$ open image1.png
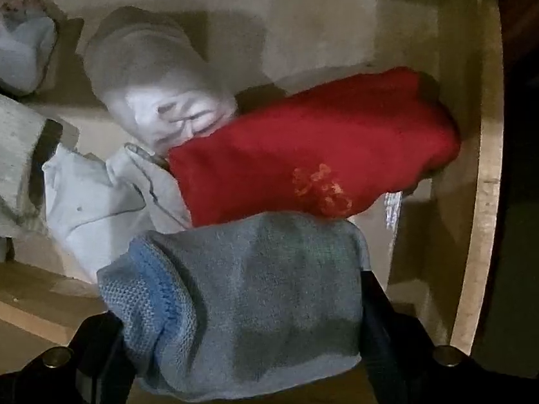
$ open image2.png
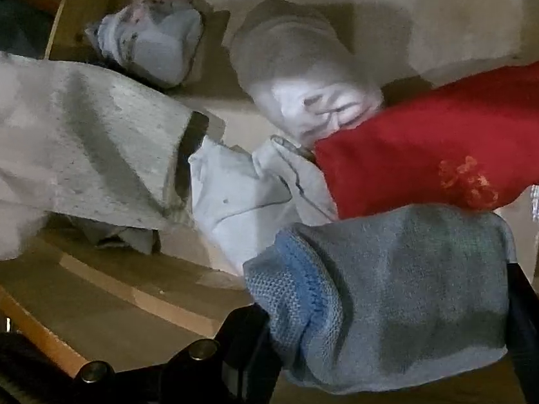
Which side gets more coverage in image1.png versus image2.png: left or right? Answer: right
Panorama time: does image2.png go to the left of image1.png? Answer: yes
